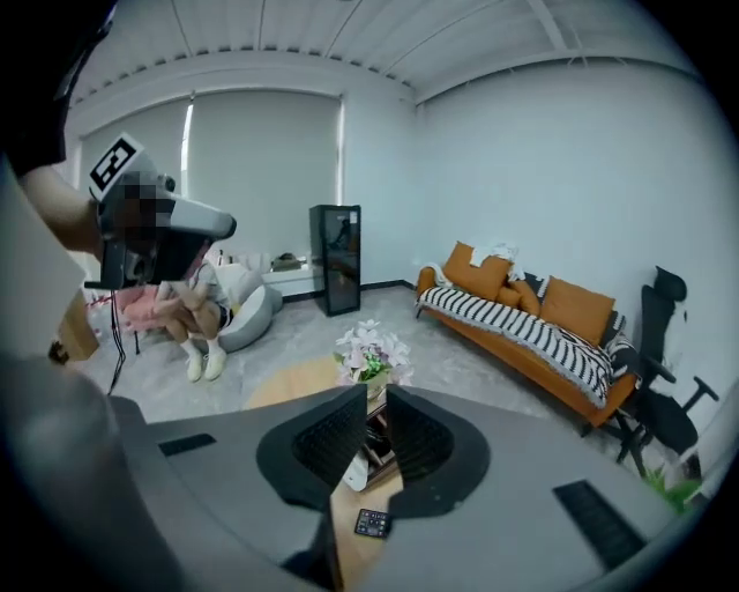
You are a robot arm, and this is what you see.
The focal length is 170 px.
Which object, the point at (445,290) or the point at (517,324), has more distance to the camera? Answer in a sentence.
Of the two, the point at (445,290) and the point at (517,324), the farther is the point at (445,290).

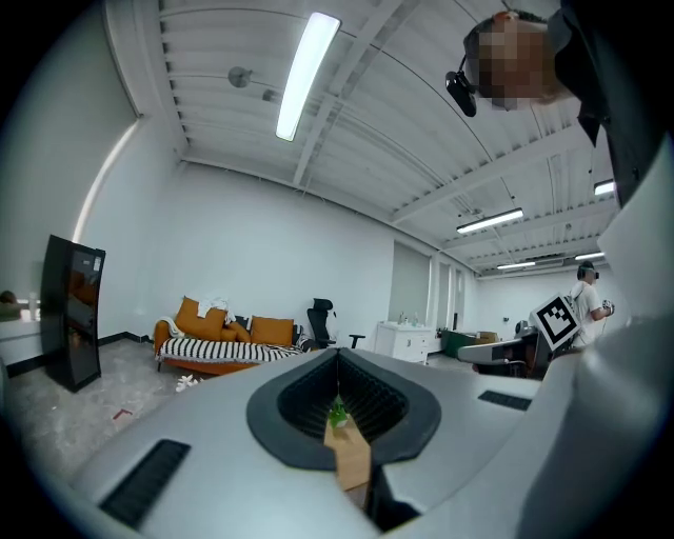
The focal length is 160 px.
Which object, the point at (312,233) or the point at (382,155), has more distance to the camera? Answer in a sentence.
Of the two, the point at (312,233) and the point at (382,155), the farther is the point at (312,233).

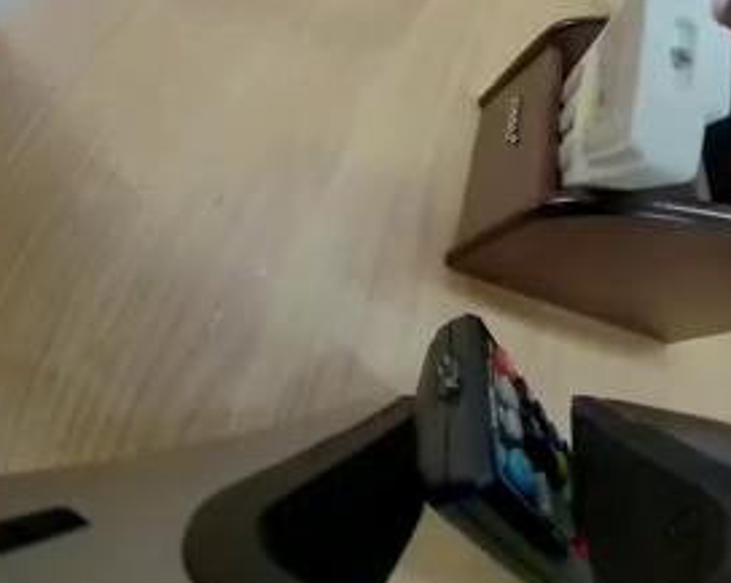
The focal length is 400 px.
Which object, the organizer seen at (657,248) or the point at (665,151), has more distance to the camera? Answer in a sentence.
Of the two, the organizer seen at (657,248) and the point at (665,151), the farther is the organizer seen at (657,248).

